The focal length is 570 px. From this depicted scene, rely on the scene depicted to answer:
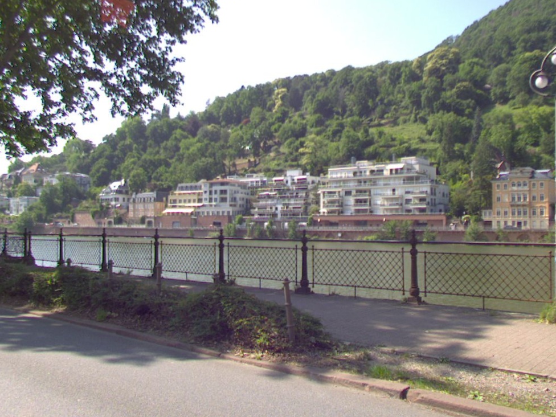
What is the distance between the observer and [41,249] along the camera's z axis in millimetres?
19094

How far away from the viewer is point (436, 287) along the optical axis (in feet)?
32.6

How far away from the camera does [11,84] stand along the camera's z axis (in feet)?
102

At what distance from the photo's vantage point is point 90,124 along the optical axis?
24481mm

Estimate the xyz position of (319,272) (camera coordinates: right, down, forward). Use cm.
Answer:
(85, 128, 1176)

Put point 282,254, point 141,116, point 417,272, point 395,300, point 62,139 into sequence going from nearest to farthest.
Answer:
1. point 417,272
2. point 395,300
3. point 282,254
4. point 141,116
5. point 62,139

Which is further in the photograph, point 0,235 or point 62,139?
point 62,139

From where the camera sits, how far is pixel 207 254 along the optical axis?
13.8 metres

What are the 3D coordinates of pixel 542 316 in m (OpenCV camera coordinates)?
(4.00, 1.59, 8.72)

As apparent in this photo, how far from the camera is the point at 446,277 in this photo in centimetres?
983

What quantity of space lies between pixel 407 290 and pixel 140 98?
634 inches

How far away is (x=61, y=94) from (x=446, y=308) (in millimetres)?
24369

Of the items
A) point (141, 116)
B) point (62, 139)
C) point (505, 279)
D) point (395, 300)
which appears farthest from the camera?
point (62, 139)

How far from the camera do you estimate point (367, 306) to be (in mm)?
10195

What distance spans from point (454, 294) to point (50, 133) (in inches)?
980

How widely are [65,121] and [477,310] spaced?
843 inches

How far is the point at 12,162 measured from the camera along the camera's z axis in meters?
32.8

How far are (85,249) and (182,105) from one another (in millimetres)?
7582

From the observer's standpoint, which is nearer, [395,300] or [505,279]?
[505,279]

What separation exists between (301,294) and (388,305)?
219cm

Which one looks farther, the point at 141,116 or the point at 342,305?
the point at 141,116

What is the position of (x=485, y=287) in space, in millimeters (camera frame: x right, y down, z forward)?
(3381, 1263, 9378)

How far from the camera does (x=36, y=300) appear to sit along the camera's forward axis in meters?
10.7
